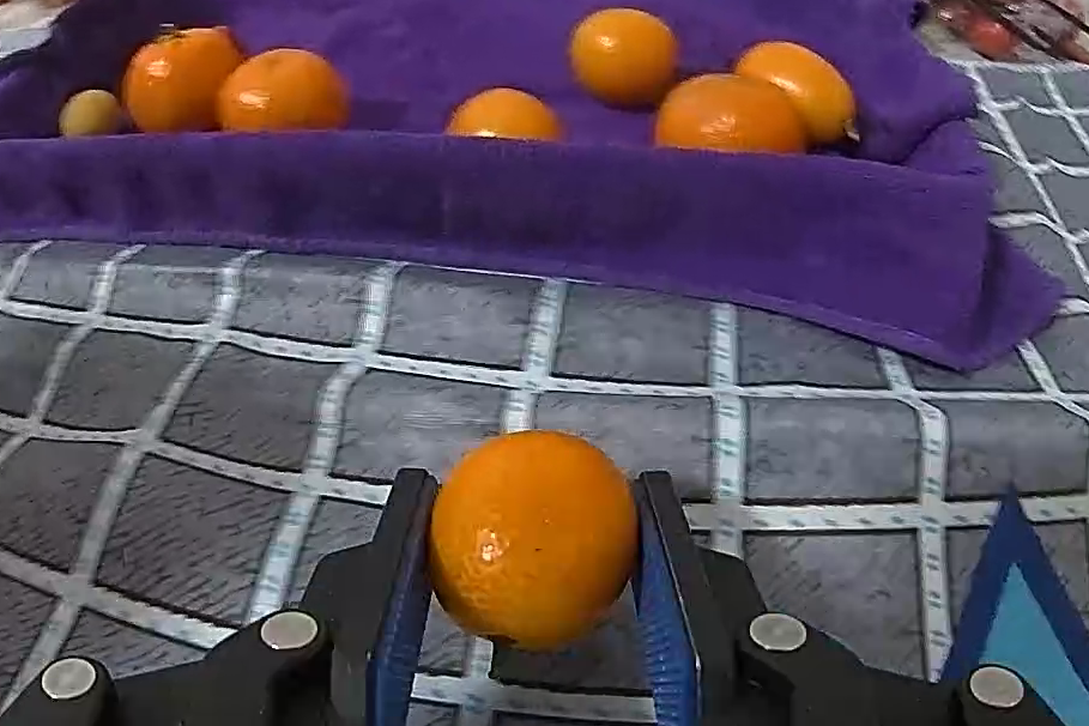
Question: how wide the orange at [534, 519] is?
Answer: 2.9 cm

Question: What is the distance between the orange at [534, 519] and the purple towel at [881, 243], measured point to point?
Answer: 11.4 cm

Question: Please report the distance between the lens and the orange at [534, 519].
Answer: 9.6 cm

